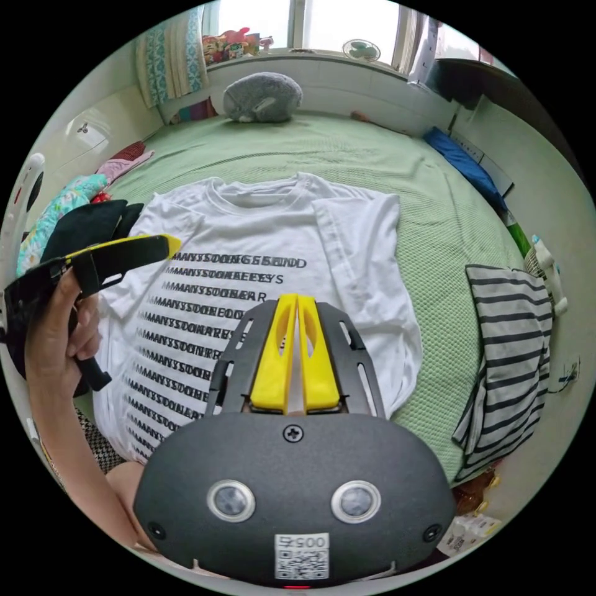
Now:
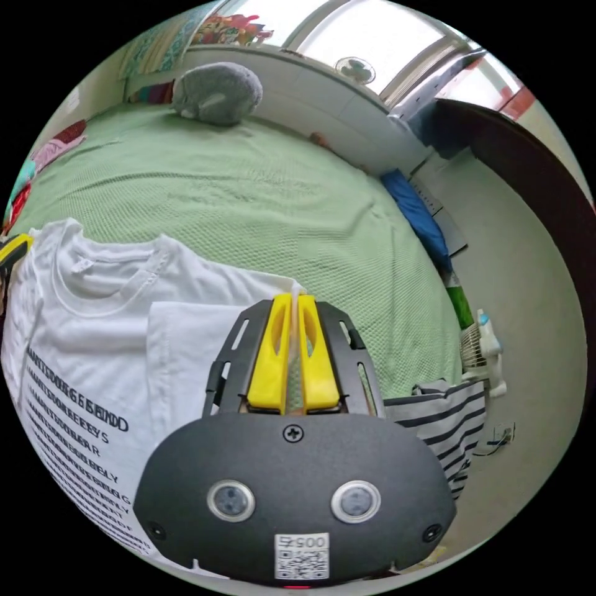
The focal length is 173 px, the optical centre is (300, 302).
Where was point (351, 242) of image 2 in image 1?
[416, 181]
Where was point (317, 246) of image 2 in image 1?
[395, 182]
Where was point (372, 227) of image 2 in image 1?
[428, 173]
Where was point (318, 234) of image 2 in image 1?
[393, 176]
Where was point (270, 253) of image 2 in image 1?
[370, 184]
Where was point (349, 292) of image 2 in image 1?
[424, 205]
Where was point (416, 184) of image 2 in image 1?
[456, 137]
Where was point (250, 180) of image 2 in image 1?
[332, 151]
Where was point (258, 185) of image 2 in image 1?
[339, 153]
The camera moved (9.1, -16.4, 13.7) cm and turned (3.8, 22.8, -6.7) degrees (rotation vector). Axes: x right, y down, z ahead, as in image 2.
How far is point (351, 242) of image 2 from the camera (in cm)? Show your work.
Same point in image 1: (416, 181)
Lens distortion: too large to triangulate
Estimated depth ≈ 38.0 cm
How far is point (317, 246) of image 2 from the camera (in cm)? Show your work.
Same point in image 1: (395, 182)
Lens distortion: too large to triangulate
Estimated depth ≈ 31.3 cm
